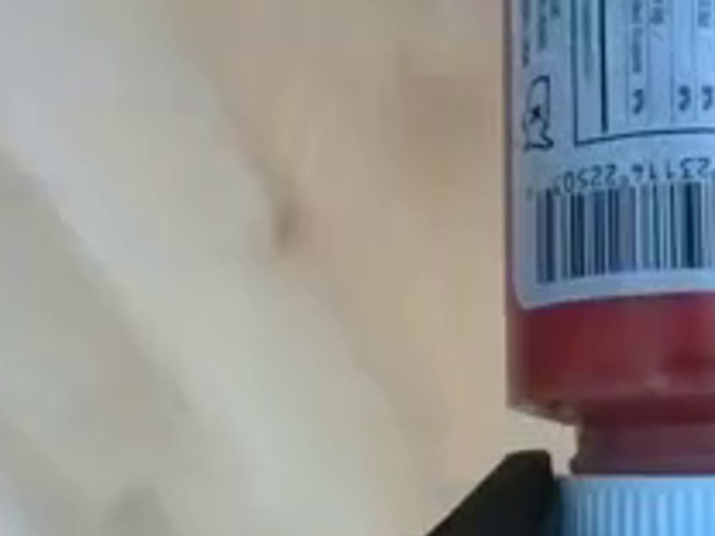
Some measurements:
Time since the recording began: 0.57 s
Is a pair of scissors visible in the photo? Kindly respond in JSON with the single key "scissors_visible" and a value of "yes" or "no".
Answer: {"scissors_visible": "no"}
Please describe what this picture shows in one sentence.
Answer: The picture shows part of an upside-down red bottle with a white label and a light-coloured ribbed cap at the right, beside a dark object at the lower edge, against a blurred beige and whitish surface.
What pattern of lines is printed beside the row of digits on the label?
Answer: Barcode stripes
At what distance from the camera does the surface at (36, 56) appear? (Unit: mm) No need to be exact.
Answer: 210 millimeters
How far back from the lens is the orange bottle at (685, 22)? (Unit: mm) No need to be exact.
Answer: 90 millimeters
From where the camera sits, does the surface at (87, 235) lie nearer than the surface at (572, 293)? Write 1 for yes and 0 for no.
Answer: 0
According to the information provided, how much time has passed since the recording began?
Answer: The time since the recording began is 0.57 s.
